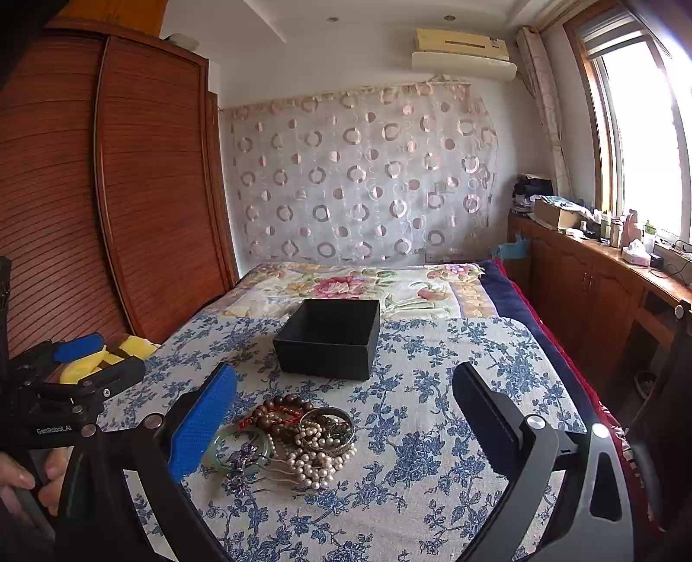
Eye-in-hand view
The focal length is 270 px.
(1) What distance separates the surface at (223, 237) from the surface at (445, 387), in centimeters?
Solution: 144.7 cm
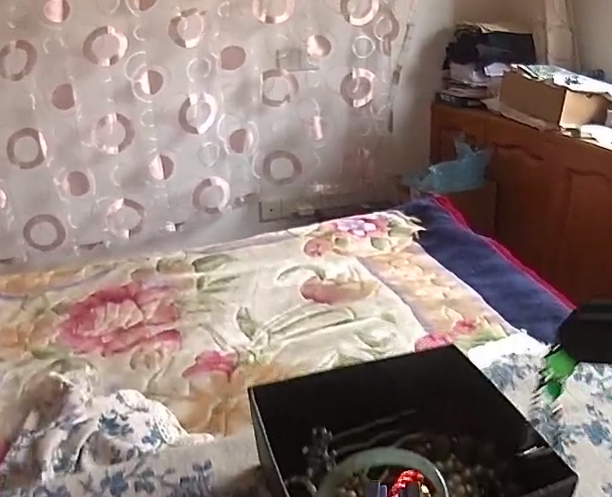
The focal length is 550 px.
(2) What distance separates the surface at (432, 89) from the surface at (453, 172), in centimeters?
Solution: 54.6 cm
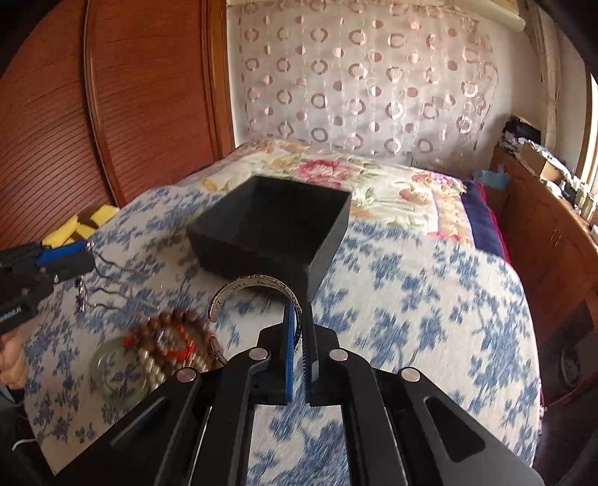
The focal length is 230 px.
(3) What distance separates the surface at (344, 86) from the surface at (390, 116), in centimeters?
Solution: 44.9 cm
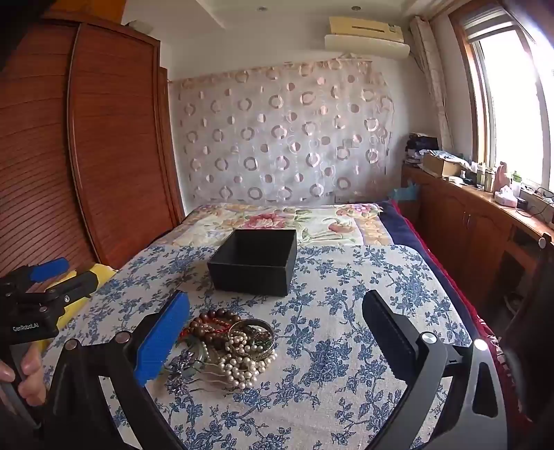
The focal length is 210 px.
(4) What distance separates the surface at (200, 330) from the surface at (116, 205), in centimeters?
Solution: 100.2 cm
